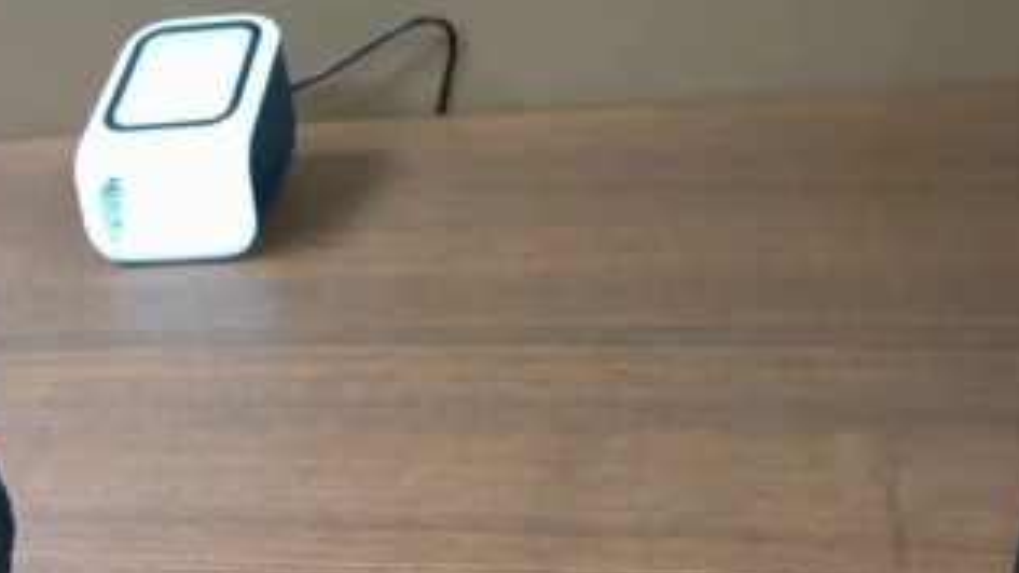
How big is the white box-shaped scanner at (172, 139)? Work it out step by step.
True size ≈ 10.4 cm
Edges: (82, 139), (292, 139)
Size in the image = 292 - 82 = 210 px
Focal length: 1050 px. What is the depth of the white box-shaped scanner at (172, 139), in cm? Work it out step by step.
Depth = focal length * true size / size in the image = 1050 * 10.4 / 210 = 52.0 cm
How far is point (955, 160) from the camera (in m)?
0.519
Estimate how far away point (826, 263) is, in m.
0.450
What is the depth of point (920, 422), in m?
0.359
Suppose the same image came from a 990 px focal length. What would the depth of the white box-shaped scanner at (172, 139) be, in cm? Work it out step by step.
Depth = focal length * true size / size in the image = 990 * 10.4 / 210 = 49.0 cm
